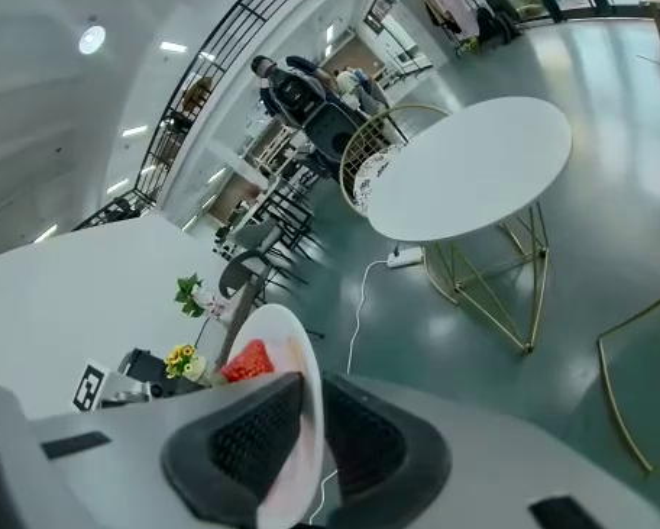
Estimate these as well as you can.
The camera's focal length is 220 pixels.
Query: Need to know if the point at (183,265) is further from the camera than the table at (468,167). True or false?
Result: true
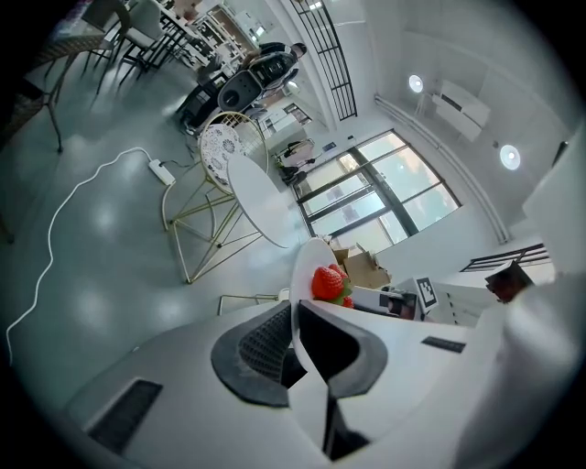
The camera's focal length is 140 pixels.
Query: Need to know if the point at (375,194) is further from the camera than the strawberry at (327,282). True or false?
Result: true
